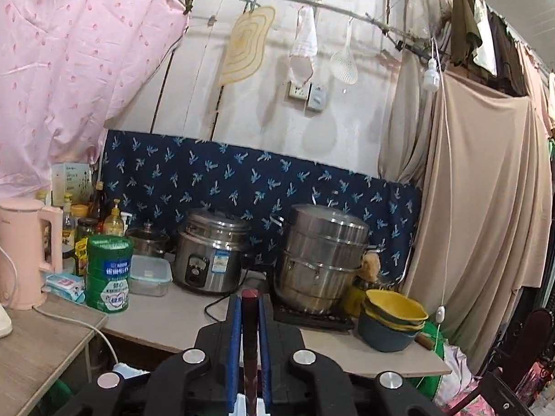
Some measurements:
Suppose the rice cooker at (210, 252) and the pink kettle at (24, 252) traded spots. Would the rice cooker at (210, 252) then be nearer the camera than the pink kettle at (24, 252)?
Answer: Yes.
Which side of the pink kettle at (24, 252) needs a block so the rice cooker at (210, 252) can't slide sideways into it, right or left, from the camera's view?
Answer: Right.
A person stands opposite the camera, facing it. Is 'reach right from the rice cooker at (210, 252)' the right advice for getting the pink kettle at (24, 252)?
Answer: Yes.
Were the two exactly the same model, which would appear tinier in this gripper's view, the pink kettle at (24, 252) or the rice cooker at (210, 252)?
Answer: The rice cooker.
